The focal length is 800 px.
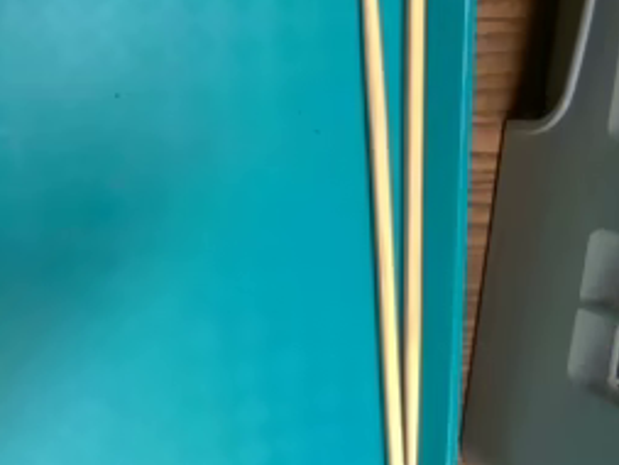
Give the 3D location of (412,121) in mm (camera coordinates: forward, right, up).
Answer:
(311, 40, 44)

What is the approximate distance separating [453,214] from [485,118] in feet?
0.152

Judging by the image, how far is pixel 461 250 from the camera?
325 mm

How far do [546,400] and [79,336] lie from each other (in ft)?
0.610

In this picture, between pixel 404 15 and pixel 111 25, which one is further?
pixel 404 15

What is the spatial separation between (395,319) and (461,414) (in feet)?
0.235

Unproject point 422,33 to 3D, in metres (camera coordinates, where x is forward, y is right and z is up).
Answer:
(0.303, 0.043, 0.077)

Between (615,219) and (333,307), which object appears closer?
(615,219)

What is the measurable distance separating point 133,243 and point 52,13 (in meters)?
0.082

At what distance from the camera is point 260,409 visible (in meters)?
0.318

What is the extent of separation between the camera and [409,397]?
1.124 feet

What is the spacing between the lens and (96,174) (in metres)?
0.269

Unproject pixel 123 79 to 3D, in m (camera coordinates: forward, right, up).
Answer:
(0.266, -0.063, 0.052)

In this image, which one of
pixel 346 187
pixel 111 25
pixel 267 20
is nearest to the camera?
pixel 111 25

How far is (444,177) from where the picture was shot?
0.318m

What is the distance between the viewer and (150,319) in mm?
289

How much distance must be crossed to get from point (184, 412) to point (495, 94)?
0.593ft

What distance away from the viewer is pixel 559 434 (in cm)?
32.2

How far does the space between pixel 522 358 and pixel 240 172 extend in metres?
0.145

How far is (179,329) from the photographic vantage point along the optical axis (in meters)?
0.296

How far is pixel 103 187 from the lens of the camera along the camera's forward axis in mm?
271

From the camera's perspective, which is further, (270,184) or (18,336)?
(270,184)

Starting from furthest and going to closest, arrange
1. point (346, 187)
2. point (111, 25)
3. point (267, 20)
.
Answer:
point (346, 187)
point (267, 20)
point (111, 25)
